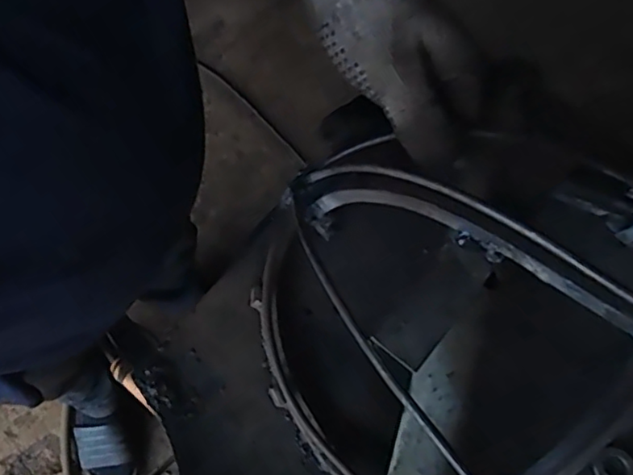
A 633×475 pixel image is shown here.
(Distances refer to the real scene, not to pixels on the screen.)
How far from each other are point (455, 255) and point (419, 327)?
0.144ft

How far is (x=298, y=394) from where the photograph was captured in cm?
36.5

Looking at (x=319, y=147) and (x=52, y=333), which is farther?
(x=319, y=147)

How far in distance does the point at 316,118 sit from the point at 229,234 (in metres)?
0.318

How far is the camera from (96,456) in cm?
104.4

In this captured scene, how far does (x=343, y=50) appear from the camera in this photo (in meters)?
0.332

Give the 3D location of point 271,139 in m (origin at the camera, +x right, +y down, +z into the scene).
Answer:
(-0.108, -0.218, 1.371)

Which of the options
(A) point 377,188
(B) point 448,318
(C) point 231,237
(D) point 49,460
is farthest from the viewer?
(C) point 231,237

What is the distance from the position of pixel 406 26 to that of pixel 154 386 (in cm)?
23.8

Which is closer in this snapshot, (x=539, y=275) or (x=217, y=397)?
(x=539, y=275)

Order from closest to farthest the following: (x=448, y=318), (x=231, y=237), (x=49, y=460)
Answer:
(x=448, y=318), (x=49, y=460), (x=231, y=237)

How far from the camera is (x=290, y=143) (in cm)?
137.3

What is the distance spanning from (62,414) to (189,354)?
2.966 ft

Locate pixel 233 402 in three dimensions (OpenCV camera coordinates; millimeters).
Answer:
(-51, 98, 356)

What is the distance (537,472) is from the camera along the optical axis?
0.921 feet

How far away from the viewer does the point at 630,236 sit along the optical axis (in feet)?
1.373

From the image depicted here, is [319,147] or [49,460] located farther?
[319,147]

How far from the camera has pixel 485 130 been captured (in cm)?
35.5

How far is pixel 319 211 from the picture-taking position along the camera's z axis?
38.3 cm

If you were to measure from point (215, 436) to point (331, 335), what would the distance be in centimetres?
9.5

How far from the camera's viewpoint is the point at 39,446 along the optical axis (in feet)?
3.535

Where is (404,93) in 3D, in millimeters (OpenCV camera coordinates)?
(42, -73, 328)
